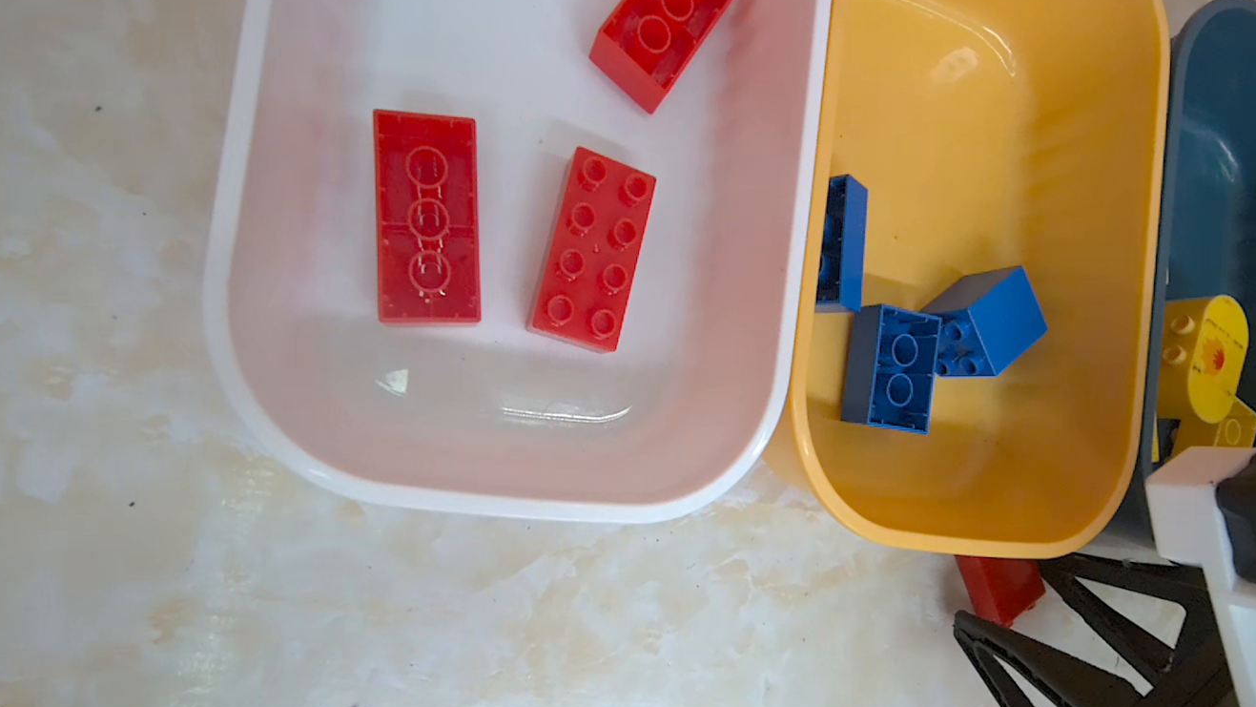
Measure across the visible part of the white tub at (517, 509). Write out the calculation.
Physical size ≈ 16.3 cm
Edges: (228, 122), (807, 184)
Size in the image = √((807 - 228)² + (184 - 122)²) = 582 px
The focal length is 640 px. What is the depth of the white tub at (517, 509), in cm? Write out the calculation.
Distance = focal length · physical size / size in the image = 640 · 16.3 / 582 = 17.9 cm
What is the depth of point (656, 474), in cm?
21.7
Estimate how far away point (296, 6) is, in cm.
17.8
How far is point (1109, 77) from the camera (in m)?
0.29
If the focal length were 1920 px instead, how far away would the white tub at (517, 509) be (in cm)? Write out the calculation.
Distance = focal length · physical size / size in the image = 1920 · 16.3 / 582 = 53.8 cm
